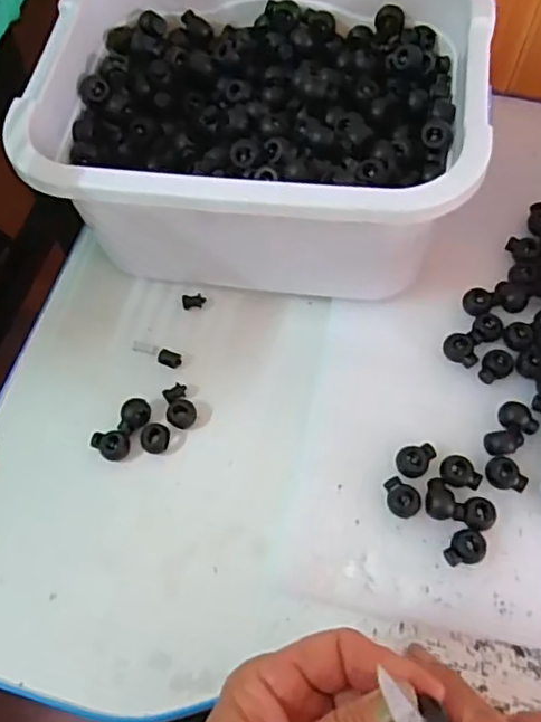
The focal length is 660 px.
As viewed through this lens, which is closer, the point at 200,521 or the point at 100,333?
the point at 200,521

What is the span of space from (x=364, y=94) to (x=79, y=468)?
11.06 inches

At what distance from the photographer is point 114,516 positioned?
38.0 cm

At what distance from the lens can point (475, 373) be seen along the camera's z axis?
39.4 cm

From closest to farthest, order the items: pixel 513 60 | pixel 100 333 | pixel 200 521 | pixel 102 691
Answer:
1. pixel 102 691
2. pixel 200 521
3. pixel 100 333
4. pixel 513 60

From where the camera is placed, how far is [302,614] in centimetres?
35.1

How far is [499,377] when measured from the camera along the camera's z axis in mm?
393

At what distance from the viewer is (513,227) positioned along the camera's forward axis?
43.8 cm

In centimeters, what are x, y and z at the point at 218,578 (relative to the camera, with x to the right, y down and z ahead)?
(-2.9, 12.0, 36.4)

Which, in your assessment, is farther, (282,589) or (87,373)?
(87,373)

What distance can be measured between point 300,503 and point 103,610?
12.2 centimetres

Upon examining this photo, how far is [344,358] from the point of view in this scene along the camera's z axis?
0.412 metres

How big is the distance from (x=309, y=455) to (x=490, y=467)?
3.97 inches

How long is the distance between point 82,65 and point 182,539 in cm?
29.3

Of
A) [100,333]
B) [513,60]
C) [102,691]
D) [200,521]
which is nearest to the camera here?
[102,691]

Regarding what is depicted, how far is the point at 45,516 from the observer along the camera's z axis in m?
0.379

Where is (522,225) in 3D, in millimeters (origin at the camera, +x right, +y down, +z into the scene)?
(167, -90, 438)

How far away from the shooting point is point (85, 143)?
39.7 centimetres

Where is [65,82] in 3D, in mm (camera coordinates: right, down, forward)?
(-122, -166, 390)

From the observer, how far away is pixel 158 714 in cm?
33.3

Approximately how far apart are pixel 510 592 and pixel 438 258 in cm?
20.7

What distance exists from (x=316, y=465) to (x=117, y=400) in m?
0.127

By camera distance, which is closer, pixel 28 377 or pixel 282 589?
pixel 282 589
